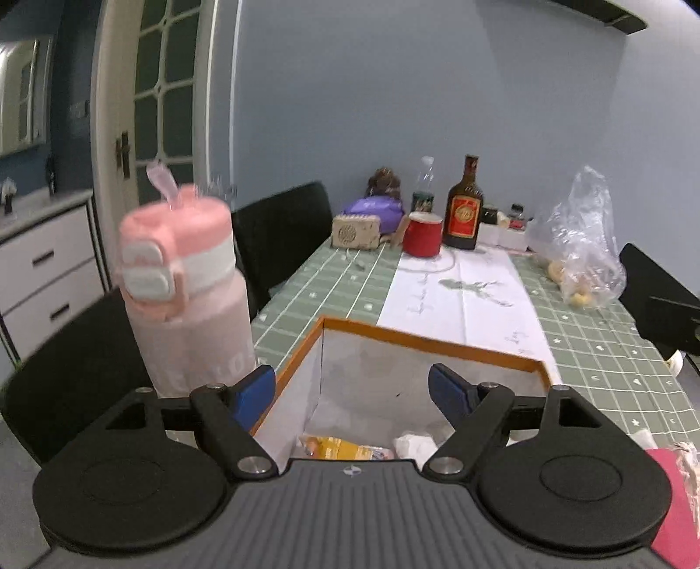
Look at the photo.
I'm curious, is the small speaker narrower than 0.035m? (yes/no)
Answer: no
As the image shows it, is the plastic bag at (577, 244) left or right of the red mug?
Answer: right
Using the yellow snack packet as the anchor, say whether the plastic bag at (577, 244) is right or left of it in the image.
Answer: right
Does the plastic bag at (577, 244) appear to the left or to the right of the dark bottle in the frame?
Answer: right
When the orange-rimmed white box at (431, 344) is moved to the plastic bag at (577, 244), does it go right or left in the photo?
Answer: right
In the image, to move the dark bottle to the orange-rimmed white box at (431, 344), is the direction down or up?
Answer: down
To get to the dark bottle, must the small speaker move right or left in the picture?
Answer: right
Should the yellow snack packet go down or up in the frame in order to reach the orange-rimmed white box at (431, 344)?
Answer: up
